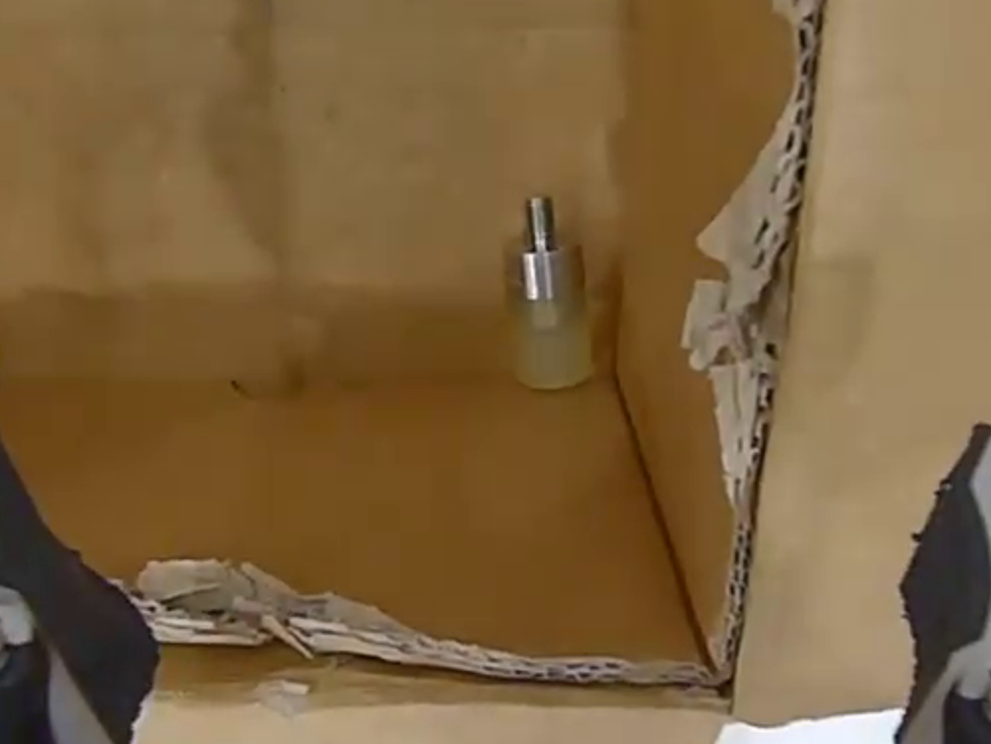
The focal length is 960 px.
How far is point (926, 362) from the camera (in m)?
0.160
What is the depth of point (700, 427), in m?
0.200
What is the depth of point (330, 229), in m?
0.305
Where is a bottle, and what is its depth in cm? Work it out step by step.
Position in the image: (550, 296)
Opposite edges: (541, 195), (555, 389)
Apparent size = √((555 − 541)² + (389 − 195)²) = 195 px
Real size ≈ 6.0 cm
Depth = focal length × real size / apparent size = 960 × 6.0 / 195 = 29.5 cm
